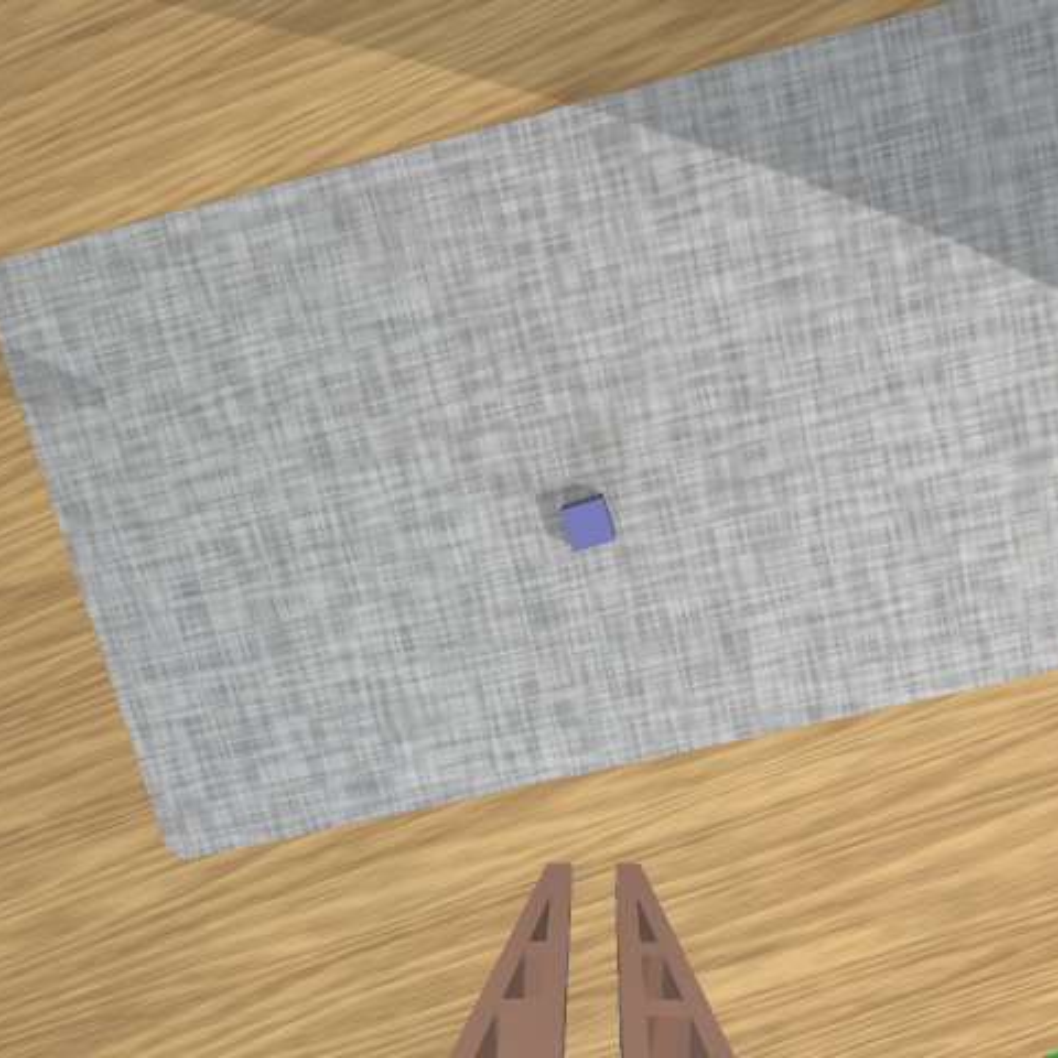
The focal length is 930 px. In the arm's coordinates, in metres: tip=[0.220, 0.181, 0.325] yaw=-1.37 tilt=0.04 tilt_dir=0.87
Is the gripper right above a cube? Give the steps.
Cube: at (587, 523)
Going straight down, the gripper lands at: (611, 569)
Offset right in the image ≈ -0.011 m
Offset up in the image ≈ 0.026 m
Image right, in the arm's axes = (cos(yaw), sin(yaw)) = (cos(-1.37), sin(-1.37)) = (0.199, -0.980)
Image up, in the arm's axes = (-sin(yaw), cos(yaw)) = (0.980, 0.199)
Move = offset right × image right + offset up × image up = -0.011 × (0.199, -0.980) + 0.026 × (0.980, 0.199) = (0.023, 0.016) m
Target = tip + move = (0.220, 0.181) + (0.023, 0.016) = (0.243, 0.197) m
Distance to move = √(0.023² + 0.016²) = 0.028 m
Lined up (within 0.02 m)? 0.028 ≥ 0.02, so no
